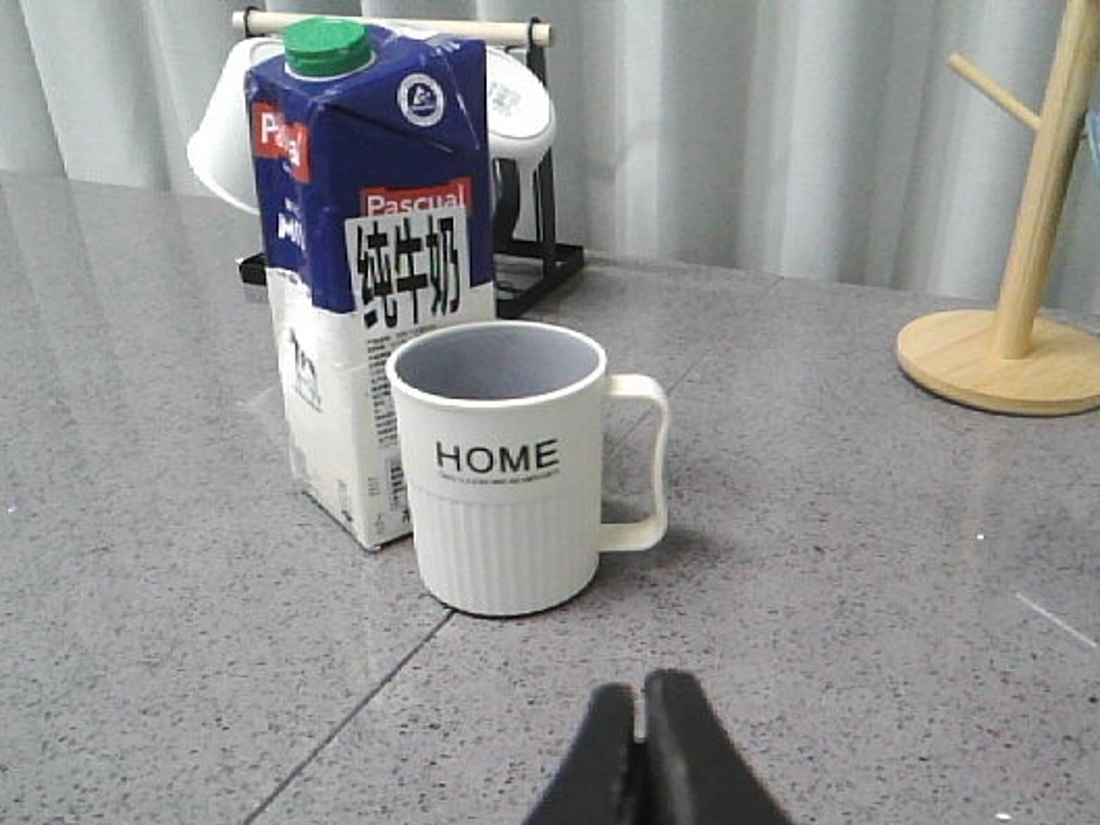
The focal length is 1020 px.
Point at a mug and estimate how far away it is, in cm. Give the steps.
Location: (506, 539)
Edge pixels: (516, 322), (562, 601)
Size in the image = √((562 - 516)² + (601 - 322)²) = 283 px
Real size ≈ 11.4 cm
Distance = focal length × real size / size in the image = 1020 × 11.4 / 283 = 41.1 cm
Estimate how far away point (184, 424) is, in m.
0.546
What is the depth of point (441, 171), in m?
0.386
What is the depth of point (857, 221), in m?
0.781
